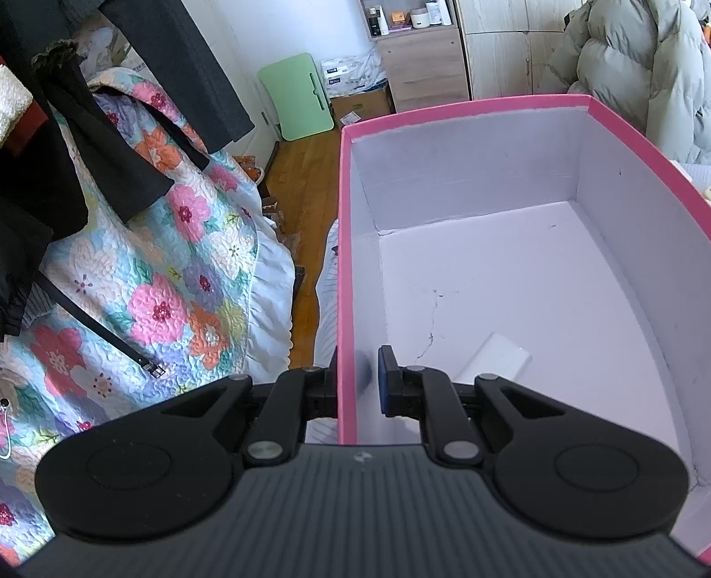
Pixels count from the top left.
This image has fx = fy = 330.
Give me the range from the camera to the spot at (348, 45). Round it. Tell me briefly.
Somewhere near 1.6 m.
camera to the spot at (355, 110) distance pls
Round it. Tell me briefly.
1.9 m from the camera.
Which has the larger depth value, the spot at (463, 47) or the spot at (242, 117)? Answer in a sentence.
My answer is the spot at (463, 47).
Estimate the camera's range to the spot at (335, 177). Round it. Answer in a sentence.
It's about 1.7 m away.
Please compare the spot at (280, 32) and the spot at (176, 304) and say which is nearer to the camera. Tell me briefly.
Looks like the spot at (176, 304).
